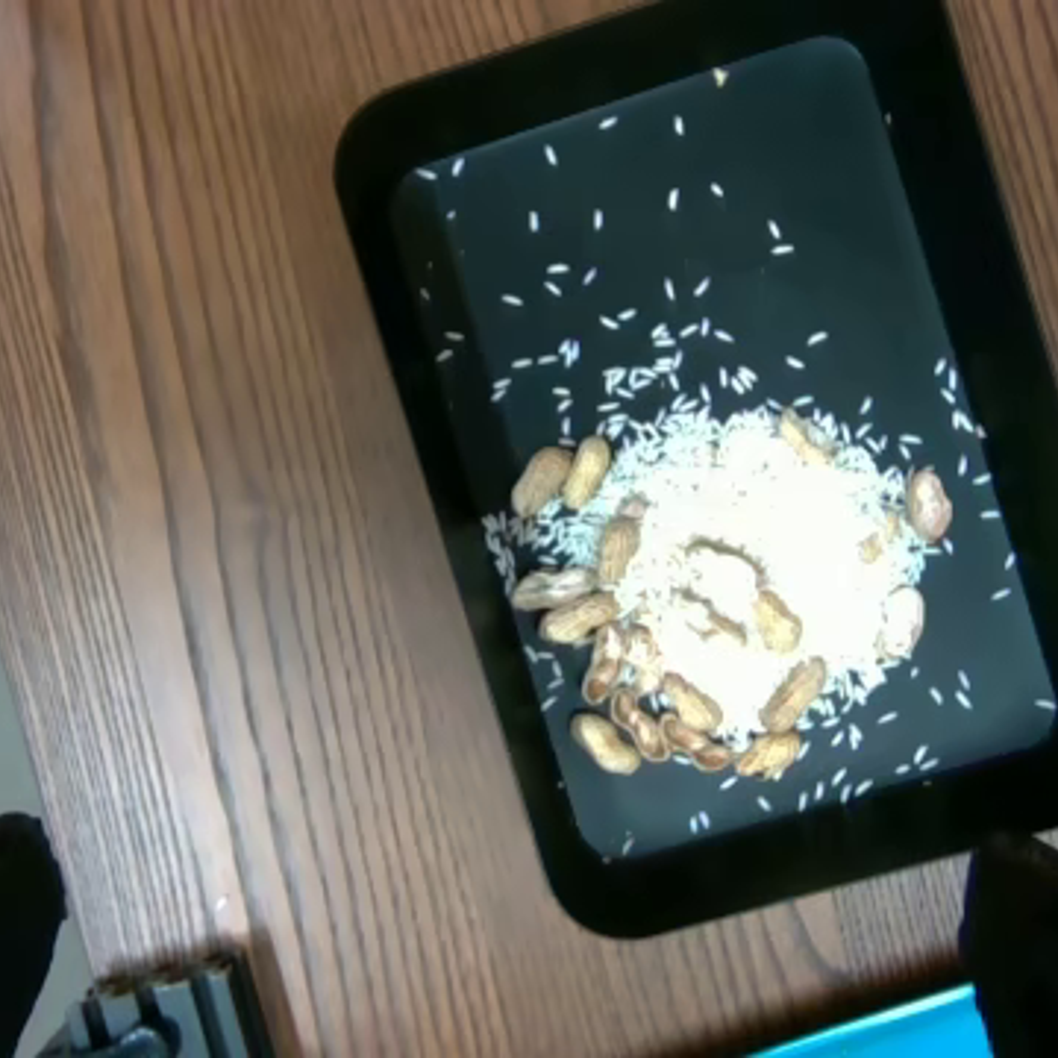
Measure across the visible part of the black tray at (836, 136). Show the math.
Physical size ≈ 19.4 cm
Edges: (445, 538), (1045, 359)
Size in pixels = √((1045 - 445)² + (538 - 359)²) = 626 px
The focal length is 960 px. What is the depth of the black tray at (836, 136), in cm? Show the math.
Depth = focal length · physical size / size in pixels = 960 · 19.4 / 626 = 29.8 cm
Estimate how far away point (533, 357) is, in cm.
32.5
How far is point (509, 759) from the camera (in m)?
0.313
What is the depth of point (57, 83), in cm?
33.6
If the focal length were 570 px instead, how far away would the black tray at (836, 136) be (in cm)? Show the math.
Depth = focal length · physical size / size in pixels = 570 · 19.4 / 626 = 17.7 cm
